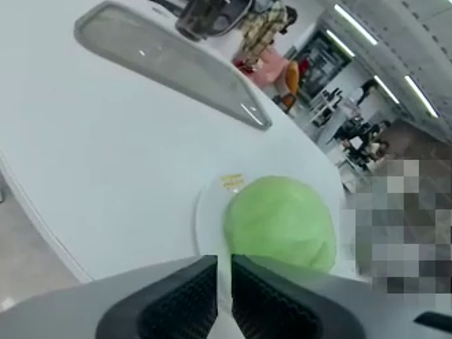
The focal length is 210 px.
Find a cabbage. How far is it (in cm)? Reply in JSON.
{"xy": [277, 218], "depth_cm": 13.5}
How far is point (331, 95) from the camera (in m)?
4.774
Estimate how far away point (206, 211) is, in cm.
16.7
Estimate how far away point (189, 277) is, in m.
0.079
